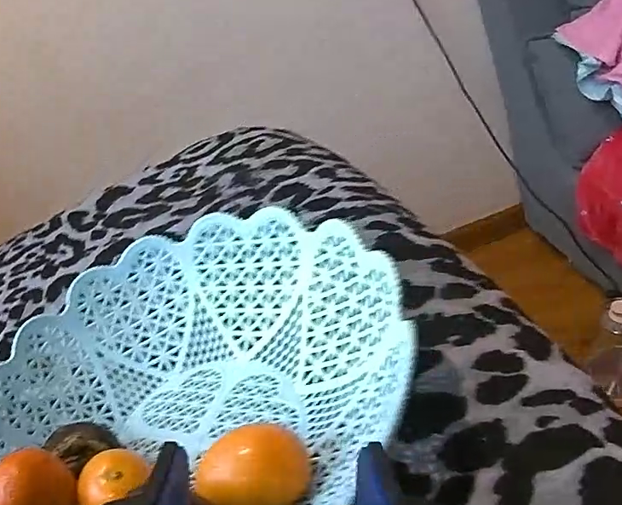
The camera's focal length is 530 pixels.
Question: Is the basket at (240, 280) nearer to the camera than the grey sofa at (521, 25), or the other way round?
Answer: the basket

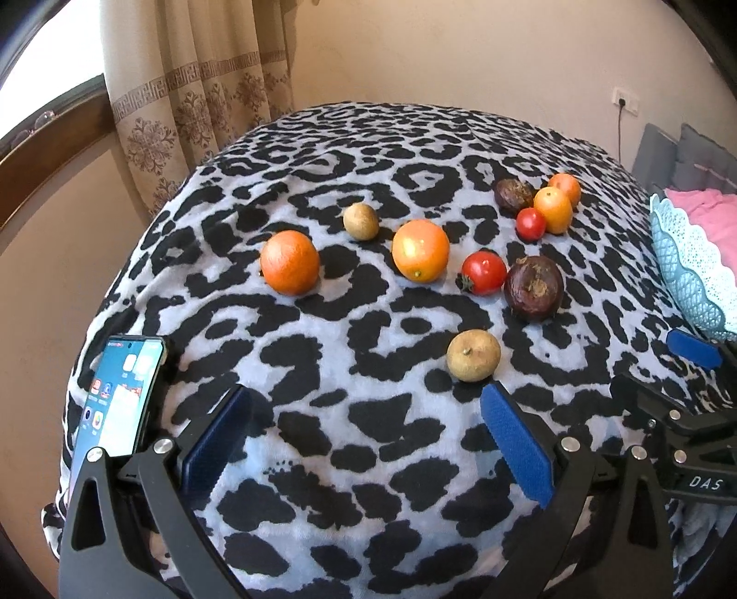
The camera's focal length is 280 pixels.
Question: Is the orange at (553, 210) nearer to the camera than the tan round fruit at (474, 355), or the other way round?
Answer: the tan round fruit

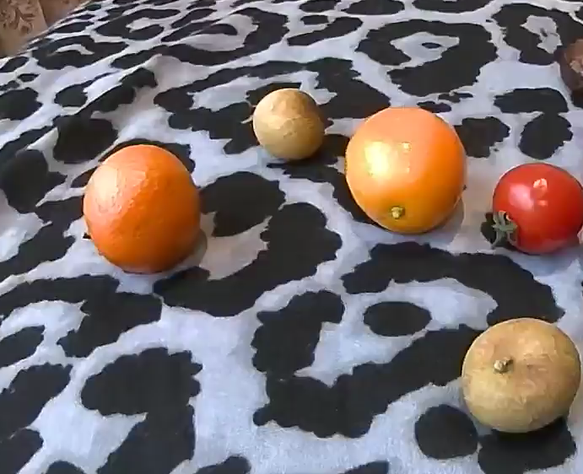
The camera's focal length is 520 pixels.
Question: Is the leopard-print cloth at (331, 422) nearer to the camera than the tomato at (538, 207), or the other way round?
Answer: the leopard-print cloth

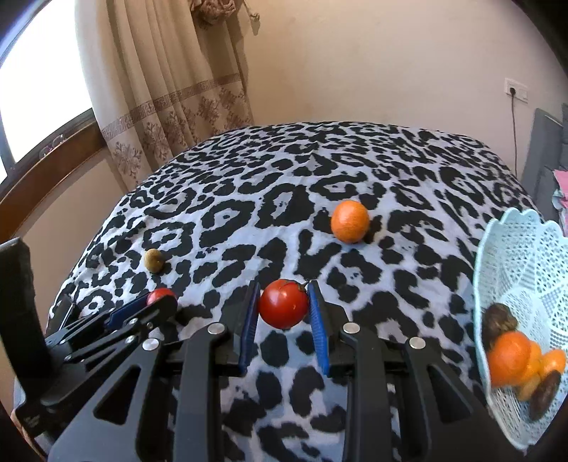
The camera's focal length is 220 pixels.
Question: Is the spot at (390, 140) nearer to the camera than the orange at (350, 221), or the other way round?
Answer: the orange at (350, 221)

